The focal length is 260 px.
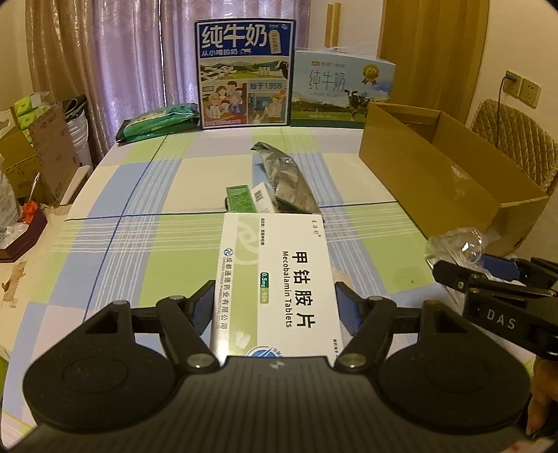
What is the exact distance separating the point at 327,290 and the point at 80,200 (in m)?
0.48

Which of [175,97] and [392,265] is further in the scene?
[175,97]

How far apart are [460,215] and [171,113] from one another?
63.4 cm

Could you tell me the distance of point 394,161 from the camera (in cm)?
41.4

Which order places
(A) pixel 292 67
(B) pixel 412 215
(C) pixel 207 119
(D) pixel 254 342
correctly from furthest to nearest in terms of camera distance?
(C) pixel 207 119 > (A) pixel 292 67 > (B) pixel 412 215 > (D) pixel 254 342

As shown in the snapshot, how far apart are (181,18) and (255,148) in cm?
125.2

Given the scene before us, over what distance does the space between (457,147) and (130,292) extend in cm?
66.2

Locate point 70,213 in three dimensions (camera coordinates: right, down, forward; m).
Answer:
(-0.377, -0.018, 0.366)

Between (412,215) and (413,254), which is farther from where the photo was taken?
(412,215)

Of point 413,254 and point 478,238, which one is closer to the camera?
point 478,238

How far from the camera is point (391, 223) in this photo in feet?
1.26

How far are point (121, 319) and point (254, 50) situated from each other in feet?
1.96

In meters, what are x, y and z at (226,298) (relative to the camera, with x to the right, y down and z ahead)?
(-0.028, 0.041, 0.135)

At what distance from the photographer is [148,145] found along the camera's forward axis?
0.54 metres

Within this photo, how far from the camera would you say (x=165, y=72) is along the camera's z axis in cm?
121.8

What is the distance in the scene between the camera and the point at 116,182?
1.427ft

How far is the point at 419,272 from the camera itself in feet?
1.02

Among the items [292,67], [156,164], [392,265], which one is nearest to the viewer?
[392,265]

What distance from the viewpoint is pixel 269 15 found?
43.65 inches

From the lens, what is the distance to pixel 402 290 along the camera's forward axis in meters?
0.29

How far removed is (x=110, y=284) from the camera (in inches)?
10.79

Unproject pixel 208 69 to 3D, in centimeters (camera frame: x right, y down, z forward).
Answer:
(-15.7, -35.1, 50.7)

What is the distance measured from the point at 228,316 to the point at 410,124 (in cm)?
55.3
